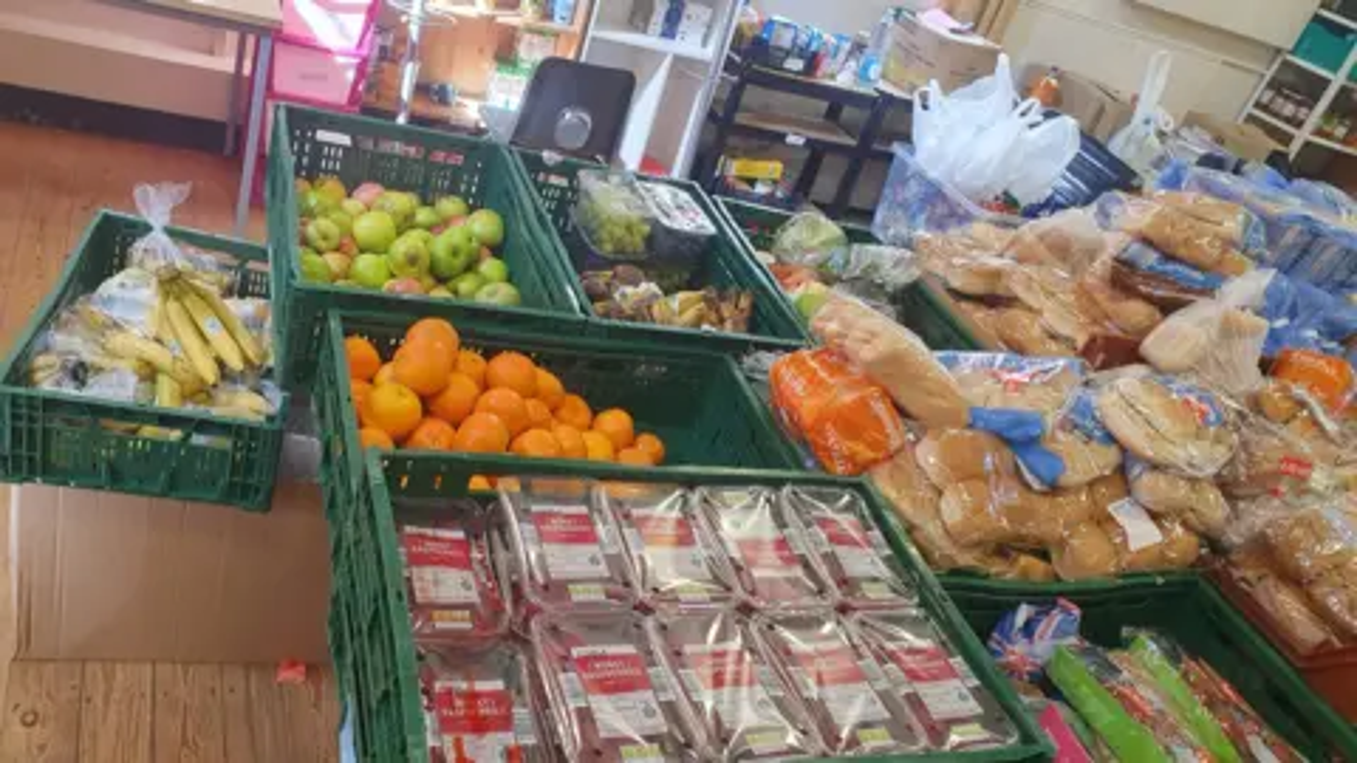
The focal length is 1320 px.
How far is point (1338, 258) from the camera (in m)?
2.22
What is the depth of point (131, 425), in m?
1.60
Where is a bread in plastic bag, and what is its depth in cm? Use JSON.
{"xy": [891, 363], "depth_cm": 161.4}
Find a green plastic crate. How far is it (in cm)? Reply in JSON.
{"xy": [597, 374], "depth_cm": 174.5}
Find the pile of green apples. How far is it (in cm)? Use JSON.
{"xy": [400, 244], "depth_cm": 192.9}
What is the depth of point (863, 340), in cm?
163.3
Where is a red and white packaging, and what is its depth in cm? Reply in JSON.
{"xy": [838, 685], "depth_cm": 123.6}
